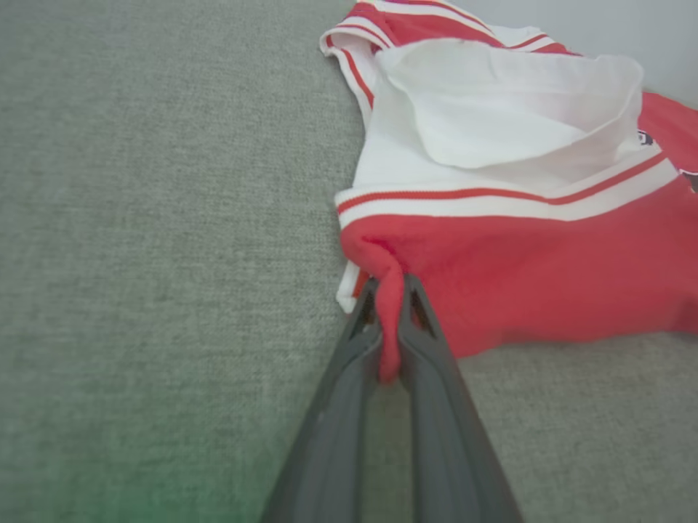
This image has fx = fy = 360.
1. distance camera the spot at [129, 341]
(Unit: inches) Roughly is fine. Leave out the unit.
4
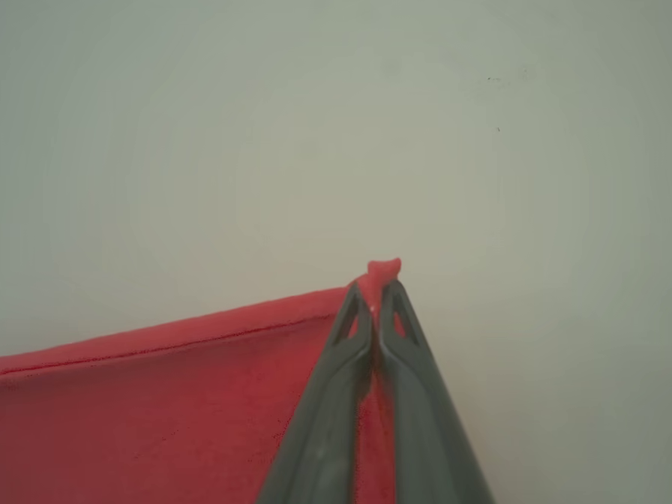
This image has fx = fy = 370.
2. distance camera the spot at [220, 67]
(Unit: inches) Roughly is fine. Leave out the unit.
8
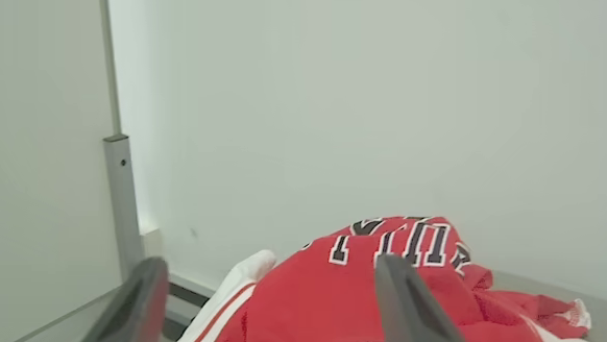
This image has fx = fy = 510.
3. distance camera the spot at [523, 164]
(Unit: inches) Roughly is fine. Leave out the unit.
27
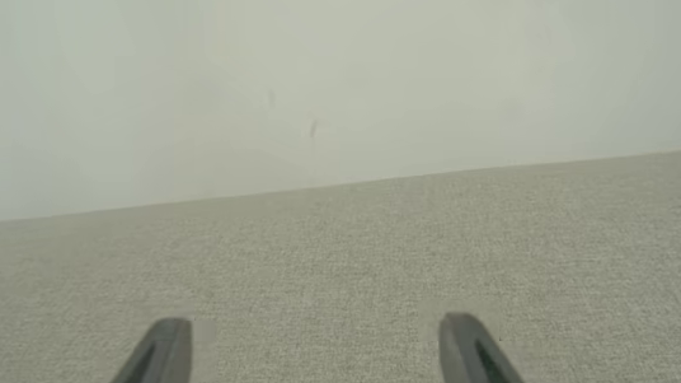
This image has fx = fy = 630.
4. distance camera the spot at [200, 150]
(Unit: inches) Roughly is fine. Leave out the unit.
25
